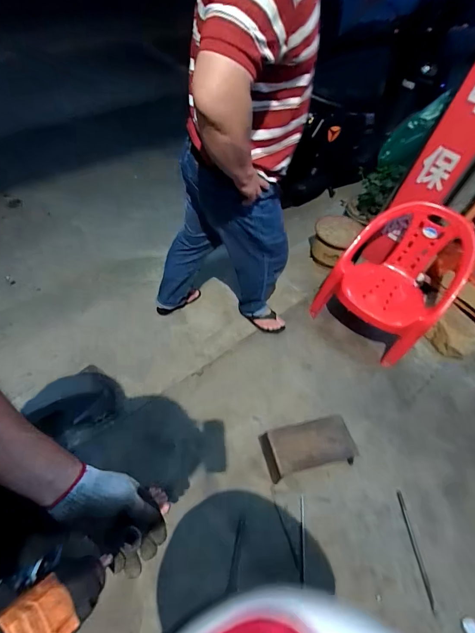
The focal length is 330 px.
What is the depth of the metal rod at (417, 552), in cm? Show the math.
Edge pixels: (397, 489), (435, 613)
Actual size ≈ 44.4 cm
Size in pixels = √((435 − 397)² + (613 − 489)²) = 130 px
Depth = focal length × actual size / size in pixels = 330 × 44.4 / 130 = 112.7 cm
